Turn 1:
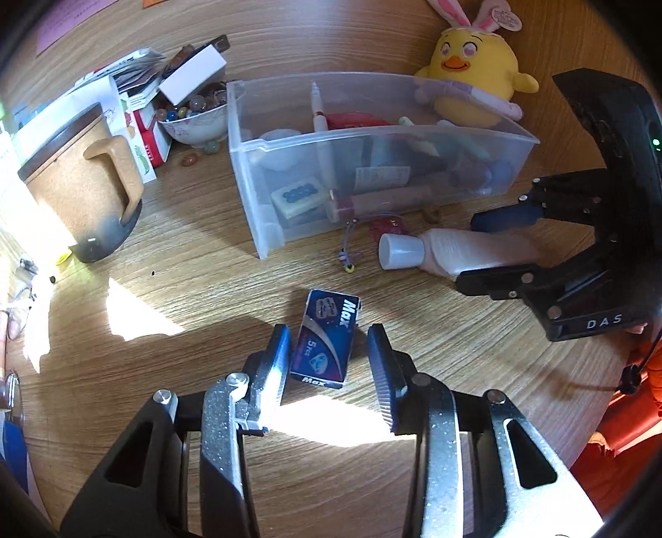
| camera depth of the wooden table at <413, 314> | 14 cm |
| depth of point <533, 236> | 18 cm |
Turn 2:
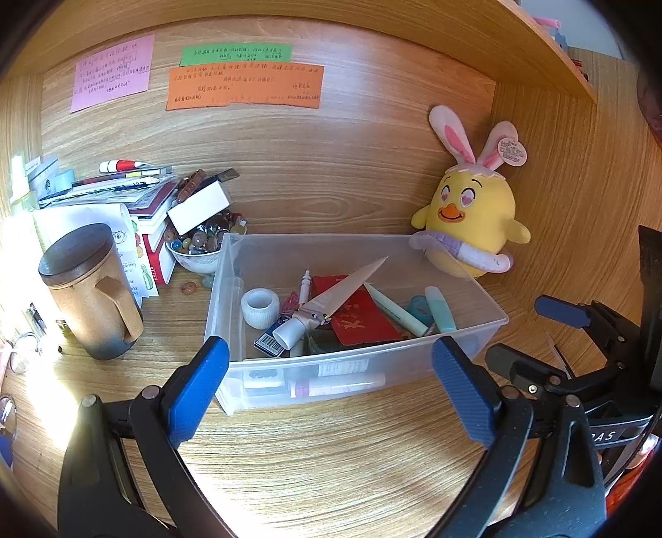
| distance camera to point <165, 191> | 25 cm |
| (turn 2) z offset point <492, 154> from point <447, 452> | 16 cm |
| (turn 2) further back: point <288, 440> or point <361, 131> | point <361, 131> |
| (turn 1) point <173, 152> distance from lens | 25 cm |
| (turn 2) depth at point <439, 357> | 10 cm |
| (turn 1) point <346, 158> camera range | 12 cm |
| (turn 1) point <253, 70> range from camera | 25 cm |
